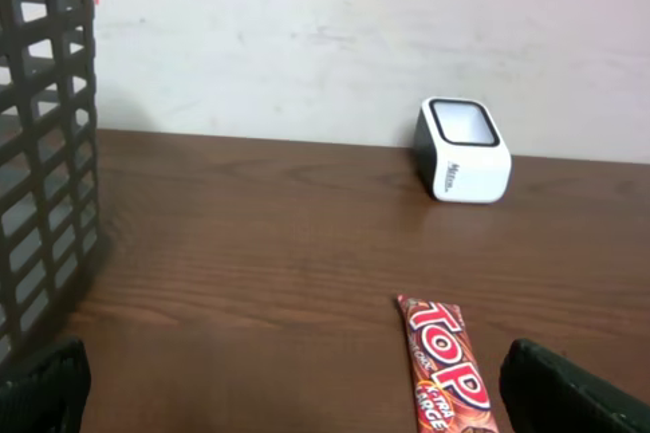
Along the viewing direction, how far away is the candy bar located at (457, 426)?
=> 25.0 centimetres
what's the side-to-side gap from the fingers to the candy bar located at (457, 426)
=> 9.6 centimetres to the right
